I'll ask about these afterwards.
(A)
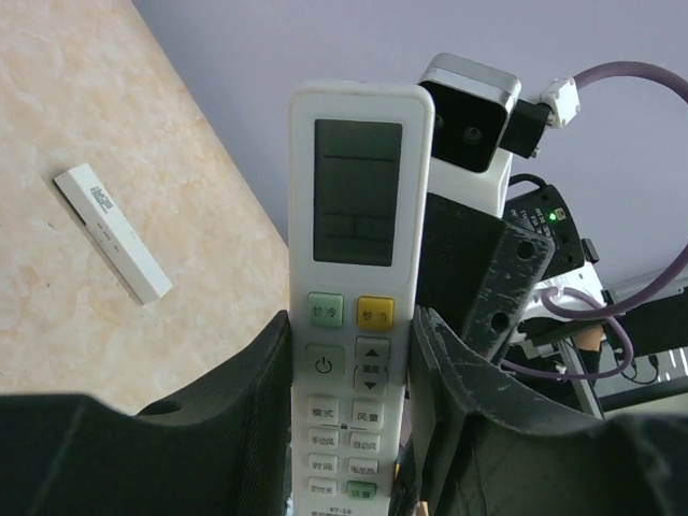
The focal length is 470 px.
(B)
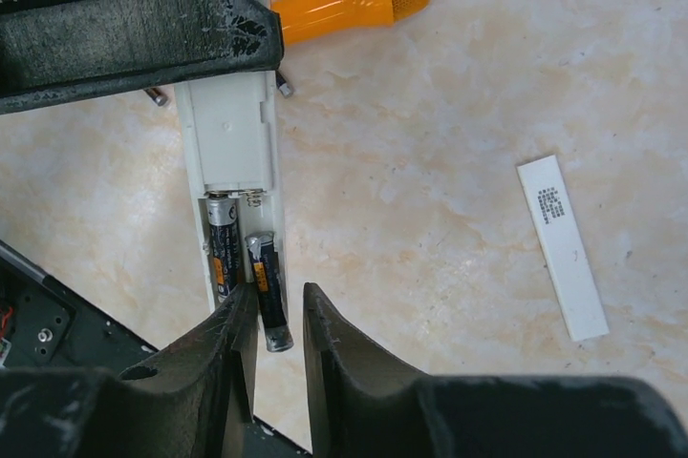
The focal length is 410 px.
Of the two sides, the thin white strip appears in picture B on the right.
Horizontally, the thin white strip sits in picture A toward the left.
